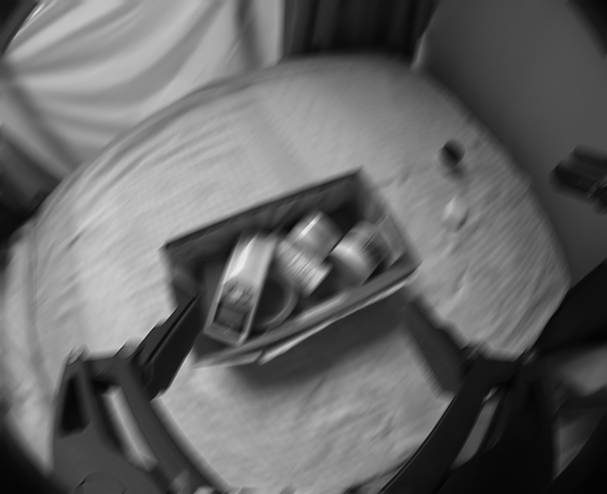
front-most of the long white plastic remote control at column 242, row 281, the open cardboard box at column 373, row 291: The open cardboard box
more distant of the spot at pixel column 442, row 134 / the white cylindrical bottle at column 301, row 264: The spot at pixel column 442, row 134
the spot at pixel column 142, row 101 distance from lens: 0.655 metres
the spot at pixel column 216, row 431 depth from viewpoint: 0.274 metres
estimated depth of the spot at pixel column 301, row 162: 0.462 metres
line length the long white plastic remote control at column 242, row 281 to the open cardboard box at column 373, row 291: 0.176 metres
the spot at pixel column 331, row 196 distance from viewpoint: 0.361 metres
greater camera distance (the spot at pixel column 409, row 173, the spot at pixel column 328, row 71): The spot at pixel column 328, row 71
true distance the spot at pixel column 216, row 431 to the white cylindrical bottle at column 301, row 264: 0.325 metres
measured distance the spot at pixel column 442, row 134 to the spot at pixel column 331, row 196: 0.416 metres
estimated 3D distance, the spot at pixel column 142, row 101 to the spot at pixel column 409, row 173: 0.999 metres
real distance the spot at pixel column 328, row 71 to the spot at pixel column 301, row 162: 0.385 metres
